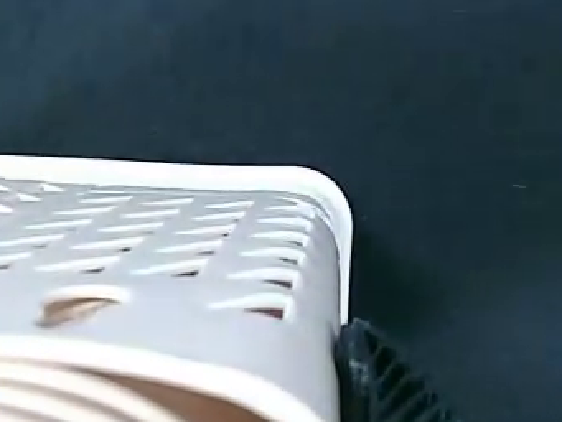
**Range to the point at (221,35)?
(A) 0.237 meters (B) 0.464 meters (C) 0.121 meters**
A

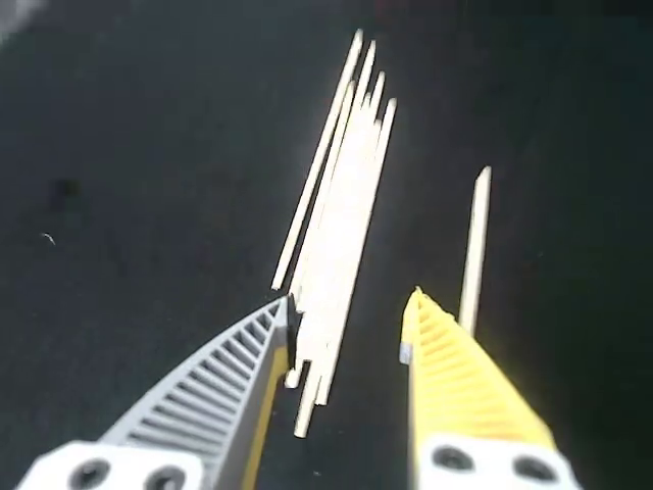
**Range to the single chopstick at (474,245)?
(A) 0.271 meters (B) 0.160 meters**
A

